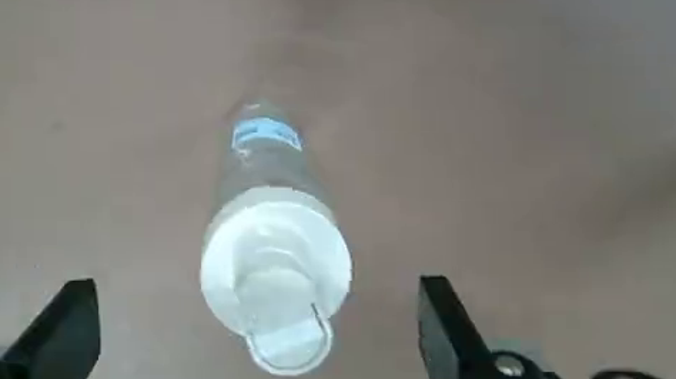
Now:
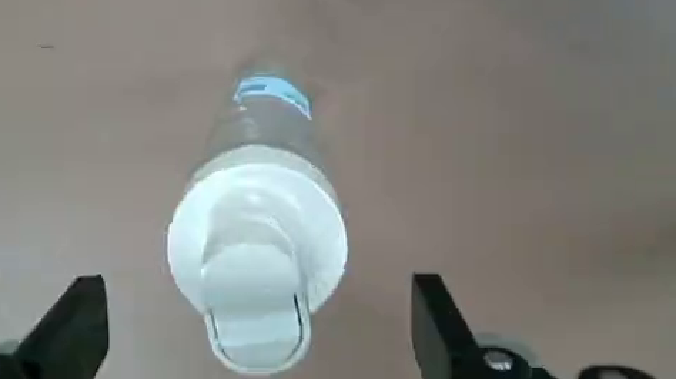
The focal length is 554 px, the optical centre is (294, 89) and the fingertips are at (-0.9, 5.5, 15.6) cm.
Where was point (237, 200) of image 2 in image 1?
[251, 236]
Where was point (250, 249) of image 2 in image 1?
[269, 275]
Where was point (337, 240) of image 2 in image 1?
[341, 253]
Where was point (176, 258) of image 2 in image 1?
[210, 293]
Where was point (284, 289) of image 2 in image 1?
[303, 302]
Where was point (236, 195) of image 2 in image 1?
[250, 233]
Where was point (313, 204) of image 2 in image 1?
[315, 228]
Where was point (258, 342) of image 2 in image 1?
[290, 347]
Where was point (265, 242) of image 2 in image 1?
[281, 267]
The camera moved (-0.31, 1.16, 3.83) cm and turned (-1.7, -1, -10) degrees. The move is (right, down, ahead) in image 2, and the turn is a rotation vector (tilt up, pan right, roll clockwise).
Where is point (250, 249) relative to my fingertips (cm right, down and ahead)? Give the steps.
Same point in image 1: (269, 275)
Lens distortion: small
Corrected for the turn = (269, 275) rotated by (1.7, 1, 10) degrees = (249, 251)
Shift in y = 251 − 249 = 2 px, too small to triangulate
Depth ≈ 14.1 cm
Right of the camera = (x − centre x) × depth ÷ focal length = (250 − 294) × 14.1 ÷ 554 = -1.1 cm
Down from the camera = (y − centre y) × depth ÷ focal length = (249 − 89) × 14.1 ÷ 554 = 4.1 cm
Offset = (right, down, depth) − fingertips = (-1.1, 4.1, 14.1) − (-0.9, 5.5, 15.6) = (-0.2, -1.4, -1.5) cm
If I closed now, would that point be between the fingertips? maybe
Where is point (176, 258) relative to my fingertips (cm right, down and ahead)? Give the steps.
Same point in image 1: (210, 293)
Lens distortion: small, but there's too little parallax to triangulate reliably
Depth ≈ 17.8 cm
Right of the camera = (x − centre x) × depth ÷ focal length = (176 − 294) × 17.8 ÷ 554 = -3.8 cm
Down from the camera = (y − centre y) × depth ÷ focal length = (258 − 89) × 17.8 ÷ 554 = 5.4 cm
Offset = (right, down, depth) − fingertips = (-3.8, 5.4, 17.8) − (-0.9, 5.5, 15.6) = (-2.9, -0.1, 2.2) cm
If I closed now, would that point be between the fingertips? no
